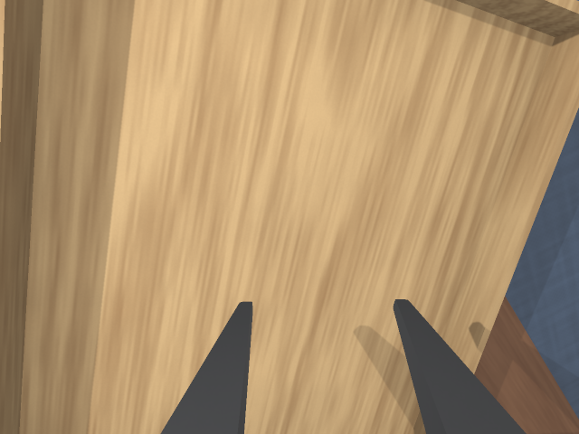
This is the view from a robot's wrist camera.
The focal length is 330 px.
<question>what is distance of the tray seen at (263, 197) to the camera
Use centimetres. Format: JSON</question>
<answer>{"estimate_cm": 15.4}</answer>
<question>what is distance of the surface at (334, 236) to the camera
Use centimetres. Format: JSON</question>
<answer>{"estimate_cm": 16.5}</answer>
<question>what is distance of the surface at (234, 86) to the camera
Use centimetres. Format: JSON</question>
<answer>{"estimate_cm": 14.0}</answer>
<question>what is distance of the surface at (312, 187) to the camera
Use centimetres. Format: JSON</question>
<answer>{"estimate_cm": 15.7}</answer>
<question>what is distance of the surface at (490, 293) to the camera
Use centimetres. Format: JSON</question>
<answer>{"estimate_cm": 17.0}</answer>
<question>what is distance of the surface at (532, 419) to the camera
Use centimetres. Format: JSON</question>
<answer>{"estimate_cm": 23.0}</answer>
